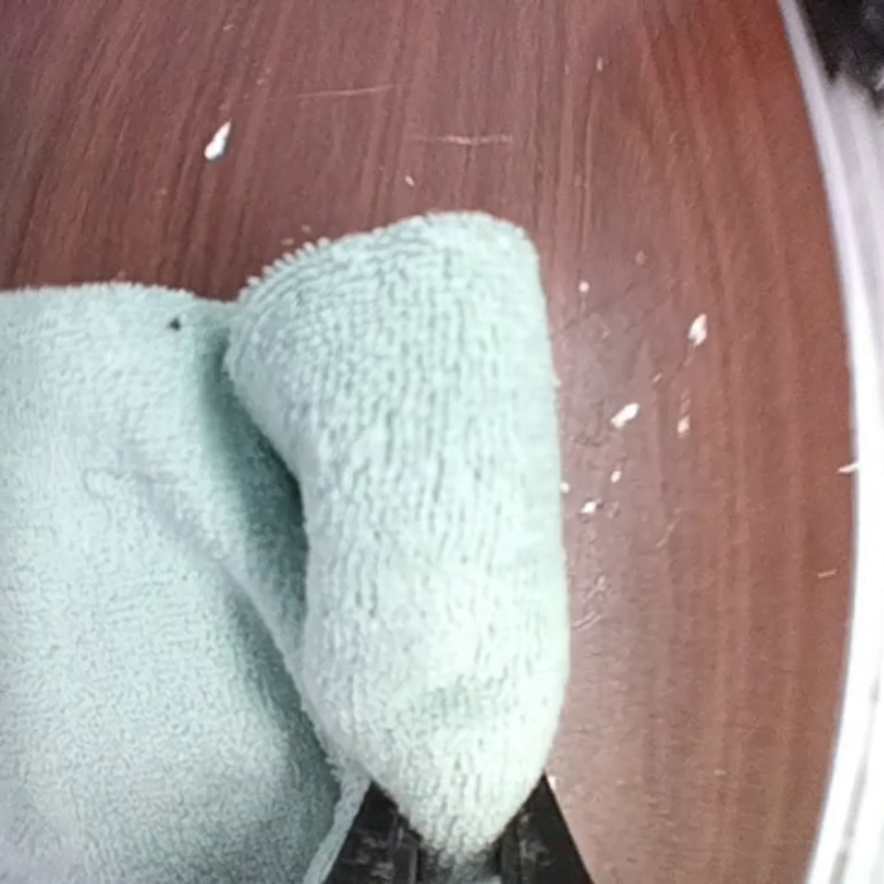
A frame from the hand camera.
Shift needed to aim at the mint green towel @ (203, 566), excluding any forward motion? Reply in plain English. 40 mm left and 34 mm up in the gripper's own frame.
What's the approach-axis offset to the mint green towel from the fingertips? Tell me briefly. Roughly 12 mm.
